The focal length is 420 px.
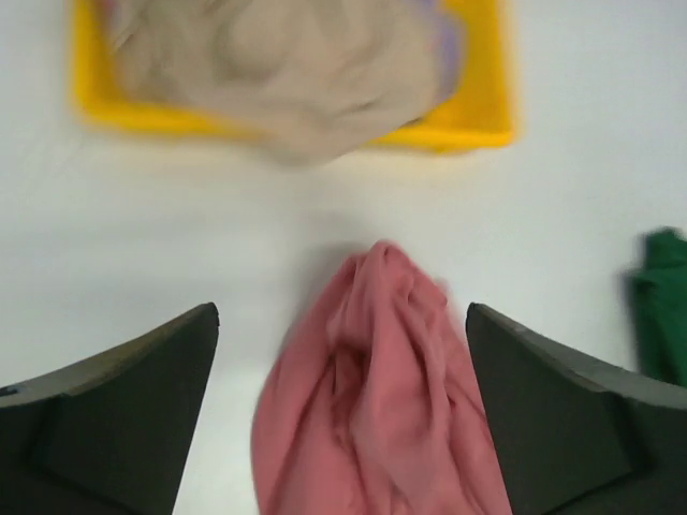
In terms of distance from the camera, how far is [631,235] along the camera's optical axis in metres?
0.467

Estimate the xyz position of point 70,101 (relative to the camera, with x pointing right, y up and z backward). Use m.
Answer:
(-0.217, 0.139, -0.335)

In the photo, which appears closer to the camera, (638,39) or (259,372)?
(259,372)

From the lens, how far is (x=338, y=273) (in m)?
0.377

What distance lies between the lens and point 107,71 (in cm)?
29.9

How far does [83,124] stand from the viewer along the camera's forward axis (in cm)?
33.6

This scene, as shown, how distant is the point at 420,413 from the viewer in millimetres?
284

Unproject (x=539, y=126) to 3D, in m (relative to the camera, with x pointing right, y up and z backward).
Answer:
(0.224, 0.159, -0.444)

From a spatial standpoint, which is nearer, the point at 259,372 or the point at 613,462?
the point at 613,462

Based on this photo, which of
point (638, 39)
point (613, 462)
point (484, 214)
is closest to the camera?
point (613, 462)

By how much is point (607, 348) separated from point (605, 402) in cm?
46.2

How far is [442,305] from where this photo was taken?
1.133ft

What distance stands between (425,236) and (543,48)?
27.2 cm

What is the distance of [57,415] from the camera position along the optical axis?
0.219 ft

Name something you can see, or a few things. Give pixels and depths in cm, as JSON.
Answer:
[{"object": "rose-red t-shirt", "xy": [376, 429], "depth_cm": 27.9}]

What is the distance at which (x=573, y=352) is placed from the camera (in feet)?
0.307

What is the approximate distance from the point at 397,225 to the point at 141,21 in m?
0.257

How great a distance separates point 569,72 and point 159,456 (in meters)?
0.553
